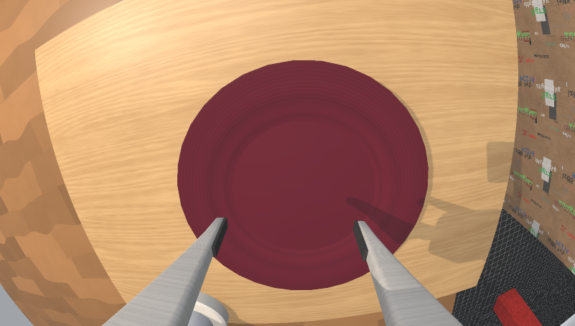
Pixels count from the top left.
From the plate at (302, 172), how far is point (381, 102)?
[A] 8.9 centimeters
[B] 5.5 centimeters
A
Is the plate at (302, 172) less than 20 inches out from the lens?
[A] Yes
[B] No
A
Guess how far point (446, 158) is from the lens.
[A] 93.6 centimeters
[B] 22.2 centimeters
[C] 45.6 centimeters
B
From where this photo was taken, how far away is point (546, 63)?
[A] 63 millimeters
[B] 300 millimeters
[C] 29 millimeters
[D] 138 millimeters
B
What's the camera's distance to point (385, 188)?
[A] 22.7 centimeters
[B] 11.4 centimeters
A
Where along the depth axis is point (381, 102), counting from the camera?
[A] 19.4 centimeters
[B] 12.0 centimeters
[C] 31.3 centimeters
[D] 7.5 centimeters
A
